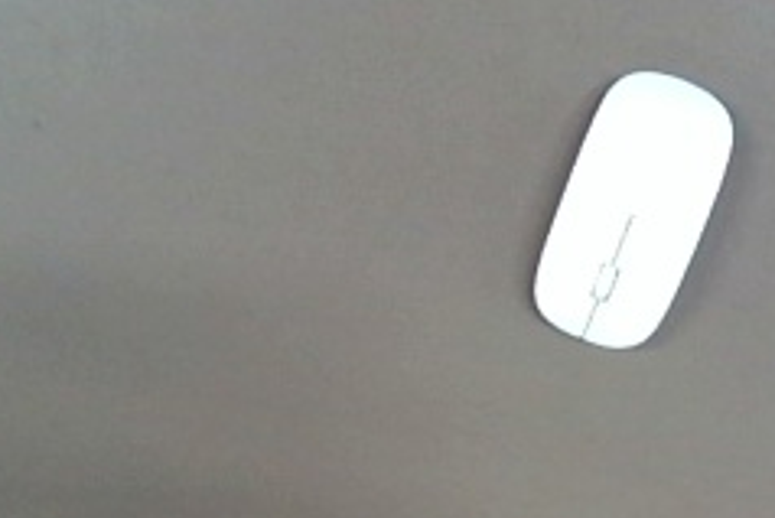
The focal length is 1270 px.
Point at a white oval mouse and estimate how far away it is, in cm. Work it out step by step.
Pixel: (646, 177)
Edges: (584, 340), (683, 81)
Apparent size = √((683 - 584)² + (340 - 81)²) = 277 px
True size ≈ 11.2 cm
Distance = focal length × true size / apparent size = 1270 × 11.2 / 277 = 51.4 cm
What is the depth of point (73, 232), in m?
0.538
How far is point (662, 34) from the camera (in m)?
0.513
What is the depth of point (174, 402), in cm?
55.1
